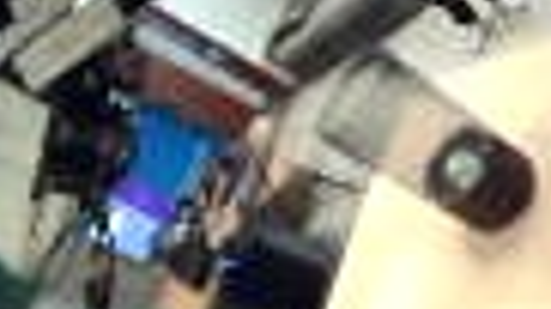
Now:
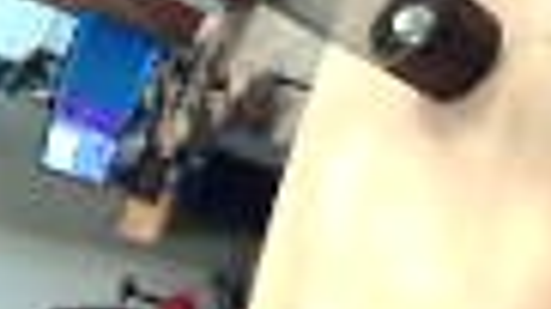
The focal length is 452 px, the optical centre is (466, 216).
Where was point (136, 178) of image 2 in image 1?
[182, 264]
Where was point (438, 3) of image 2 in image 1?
[485, 153]
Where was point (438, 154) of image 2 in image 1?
[480, 278]
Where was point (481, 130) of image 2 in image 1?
[518, 258]
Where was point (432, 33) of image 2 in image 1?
[480, 180]
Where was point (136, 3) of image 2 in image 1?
[185, 96]
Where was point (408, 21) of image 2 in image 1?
[458, 167]
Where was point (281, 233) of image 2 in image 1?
out of view
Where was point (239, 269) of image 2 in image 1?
out of view
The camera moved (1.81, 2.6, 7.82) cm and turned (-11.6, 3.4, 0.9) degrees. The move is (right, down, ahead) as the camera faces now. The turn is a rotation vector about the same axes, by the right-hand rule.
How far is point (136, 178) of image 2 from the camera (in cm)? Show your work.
In image 1: (182, 264)
Lens distortion: too large to triangulate
Depth ≈ 115.8 cm
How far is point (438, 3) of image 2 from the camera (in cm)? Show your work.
In image 1: (485, 153)
Lens distortion: too large to triangulate
Depth ≈ 39.6 cm
